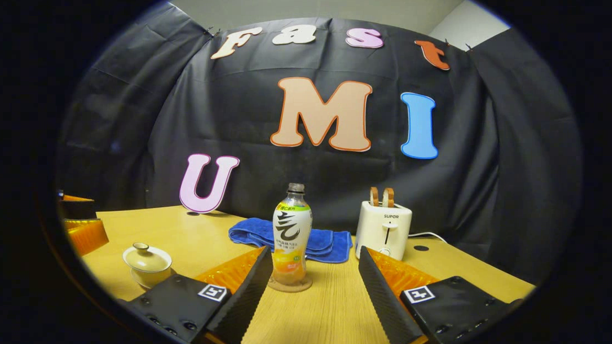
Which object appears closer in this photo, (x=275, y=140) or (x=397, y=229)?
(x=397, y=229)

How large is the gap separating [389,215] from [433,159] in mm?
369

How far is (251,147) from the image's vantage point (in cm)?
70.8

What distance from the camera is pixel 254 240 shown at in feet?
1.512

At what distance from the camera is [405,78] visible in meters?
0.559

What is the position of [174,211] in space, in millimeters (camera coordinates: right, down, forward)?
(-599, 198, 609)

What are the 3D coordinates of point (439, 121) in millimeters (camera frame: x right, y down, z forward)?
(525, -235, 521)

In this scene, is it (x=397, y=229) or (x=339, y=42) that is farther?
(x=339, y=42)

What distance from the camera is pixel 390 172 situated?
22.99 inches

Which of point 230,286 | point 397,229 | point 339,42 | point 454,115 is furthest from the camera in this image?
point 339,42

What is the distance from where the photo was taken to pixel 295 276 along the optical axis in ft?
0.908

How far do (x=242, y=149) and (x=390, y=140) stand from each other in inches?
23.66

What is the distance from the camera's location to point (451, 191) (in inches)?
19.78

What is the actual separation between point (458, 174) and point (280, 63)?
95.2 centimetres

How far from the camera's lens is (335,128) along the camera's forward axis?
62.6cm

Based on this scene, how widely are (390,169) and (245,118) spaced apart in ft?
2.113

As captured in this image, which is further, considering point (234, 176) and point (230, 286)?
point (234, 176)

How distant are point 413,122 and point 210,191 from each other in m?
0.938

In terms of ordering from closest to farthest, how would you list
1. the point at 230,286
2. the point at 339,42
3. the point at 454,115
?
the point at 230,286 < the point at 454,115 < the point at 339,42

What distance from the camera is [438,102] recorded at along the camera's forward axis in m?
0.522

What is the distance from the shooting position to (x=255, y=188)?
70.3cm

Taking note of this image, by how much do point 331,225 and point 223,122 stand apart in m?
0.712

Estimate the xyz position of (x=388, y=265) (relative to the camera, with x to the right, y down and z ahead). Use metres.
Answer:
(0.058, 0.077, 0.099)
